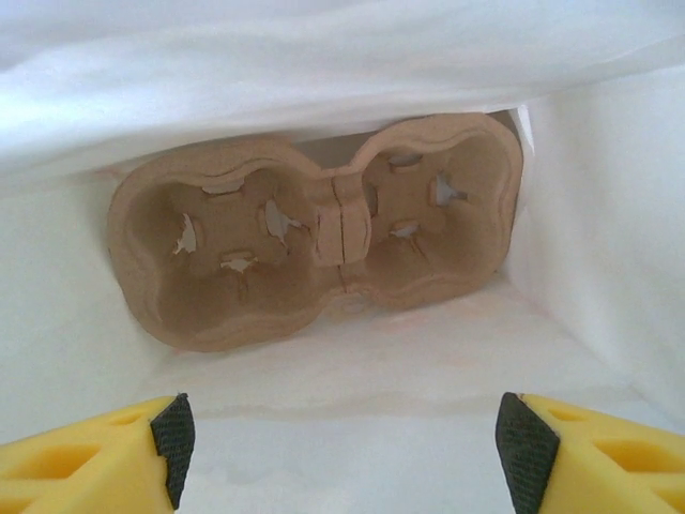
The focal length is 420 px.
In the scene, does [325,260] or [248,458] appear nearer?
[248,458]

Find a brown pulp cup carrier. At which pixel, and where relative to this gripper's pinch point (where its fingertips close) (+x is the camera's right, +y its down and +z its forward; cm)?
(322, 241), offset (-0.9, -4.4, 12.2)

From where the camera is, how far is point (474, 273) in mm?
250

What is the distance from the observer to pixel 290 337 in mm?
238

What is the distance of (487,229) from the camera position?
248mm

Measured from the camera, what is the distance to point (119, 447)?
67 mm

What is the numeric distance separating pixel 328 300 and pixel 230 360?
0.06m

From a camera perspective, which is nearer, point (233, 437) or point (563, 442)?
point (563, 442)

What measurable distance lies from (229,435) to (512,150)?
0.19 m

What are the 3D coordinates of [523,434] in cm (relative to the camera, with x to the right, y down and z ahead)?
(3.6, 3.4, 8.0)

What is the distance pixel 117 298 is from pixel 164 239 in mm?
36

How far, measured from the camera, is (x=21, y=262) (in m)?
0.16

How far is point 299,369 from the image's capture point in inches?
8.12

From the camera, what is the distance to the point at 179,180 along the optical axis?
18.4cm

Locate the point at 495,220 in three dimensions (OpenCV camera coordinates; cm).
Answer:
(9.2, -2.2, 24.5)

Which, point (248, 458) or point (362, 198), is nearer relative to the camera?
point (248, 458)

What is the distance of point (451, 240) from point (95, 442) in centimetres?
22.7

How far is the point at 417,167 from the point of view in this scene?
0.26 metres
